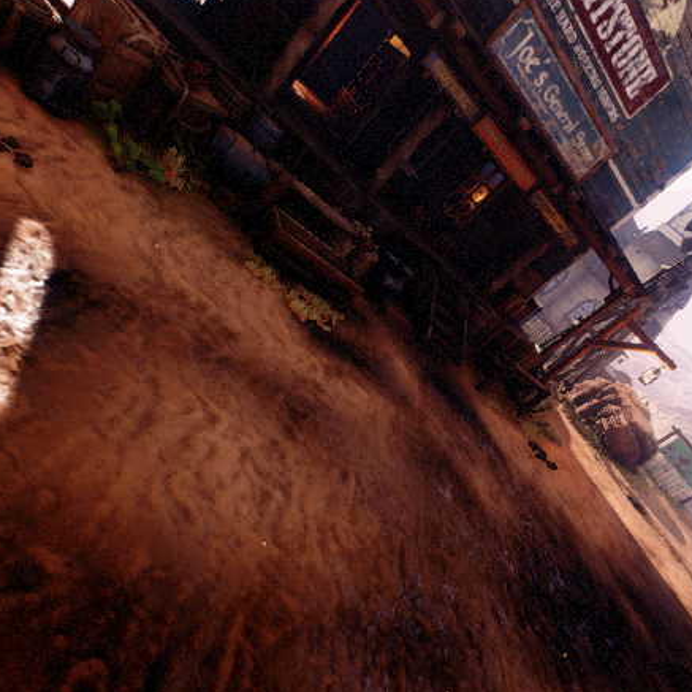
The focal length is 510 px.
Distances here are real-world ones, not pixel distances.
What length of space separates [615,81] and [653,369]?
20.2 ft

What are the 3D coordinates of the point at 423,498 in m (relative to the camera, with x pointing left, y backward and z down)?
(-0.80, -5.21, 1.61)

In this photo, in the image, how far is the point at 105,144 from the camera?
5.41m

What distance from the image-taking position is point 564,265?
14.3 m

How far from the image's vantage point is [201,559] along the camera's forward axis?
2709 mm

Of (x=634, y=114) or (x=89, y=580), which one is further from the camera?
(x=634, y=114)

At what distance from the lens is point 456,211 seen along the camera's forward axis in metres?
12.9

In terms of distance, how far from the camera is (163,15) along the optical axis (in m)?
7.01

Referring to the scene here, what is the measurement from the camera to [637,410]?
19.3 metres

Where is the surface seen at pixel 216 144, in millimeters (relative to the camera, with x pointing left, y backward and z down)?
(1741, -6913, -2638)

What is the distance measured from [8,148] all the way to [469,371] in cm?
896

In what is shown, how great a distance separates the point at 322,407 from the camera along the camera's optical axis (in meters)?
4.96

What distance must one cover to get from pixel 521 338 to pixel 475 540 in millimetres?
8315

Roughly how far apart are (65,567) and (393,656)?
2233mm

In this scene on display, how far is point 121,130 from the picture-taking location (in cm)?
590

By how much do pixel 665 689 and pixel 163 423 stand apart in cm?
761

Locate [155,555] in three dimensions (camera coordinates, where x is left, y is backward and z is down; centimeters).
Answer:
(99, -252, 109)

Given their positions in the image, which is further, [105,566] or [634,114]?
[634,114]

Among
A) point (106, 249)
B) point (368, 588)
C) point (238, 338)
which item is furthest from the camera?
point (238, 338)

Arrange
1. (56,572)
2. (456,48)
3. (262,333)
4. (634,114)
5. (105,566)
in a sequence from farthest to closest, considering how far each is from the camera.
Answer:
(634,114)
(456,48)
(262,333)
(105,566)
(56,572)

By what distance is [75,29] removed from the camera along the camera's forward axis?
4744 millimetres

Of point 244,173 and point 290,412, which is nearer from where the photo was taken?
point 290,412

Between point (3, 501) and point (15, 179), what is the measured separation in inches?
109
